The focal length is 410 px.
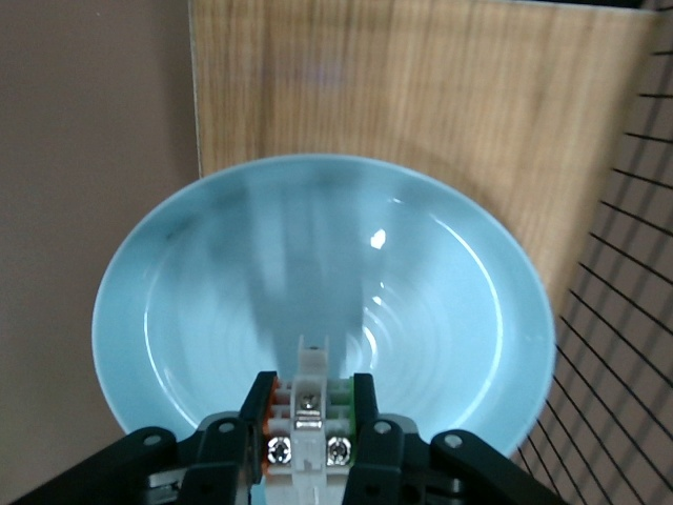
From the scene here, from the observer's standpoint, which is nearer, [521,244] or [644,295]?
[644,295]

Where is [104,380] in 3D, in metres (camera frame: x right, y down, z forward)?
(-0.097, 0.051, 0.167)

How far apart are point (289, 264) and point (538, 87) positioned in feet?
0.372

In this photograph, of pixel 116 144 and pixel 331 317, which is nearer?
pixel 331 317

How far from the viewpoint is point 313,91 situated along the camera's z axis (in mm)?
144

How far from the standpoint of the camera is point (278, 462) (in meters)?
0.123

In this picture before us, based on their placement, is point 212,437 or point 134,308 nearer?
point 212,437

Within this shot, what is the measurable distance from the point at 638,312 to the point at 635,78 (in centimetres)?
8.3

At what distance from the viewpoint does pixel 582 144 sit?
152 millimetres

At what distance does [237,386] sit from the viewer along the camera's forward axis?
18.9 centimetres

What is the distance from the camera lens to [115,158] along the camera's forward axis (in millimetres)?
303

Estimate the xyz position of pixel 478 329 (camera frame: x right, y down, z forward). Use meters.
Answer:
(0.060, 0.031, 0.175)

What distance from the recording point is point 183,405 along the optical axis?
189 millimetres

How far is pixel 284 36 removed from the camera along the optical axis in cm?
13.7

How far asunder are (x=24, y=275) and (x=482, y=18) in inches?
15.44

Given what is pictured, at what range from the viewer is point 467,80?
0.143 m

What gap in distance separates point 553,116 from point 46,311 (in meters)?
0.413

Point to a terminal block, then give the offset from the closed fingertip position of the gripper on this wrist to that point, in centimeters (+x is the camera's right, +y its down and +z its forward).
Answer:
(306, 420), offset (0.0, -1.3, -4.2)
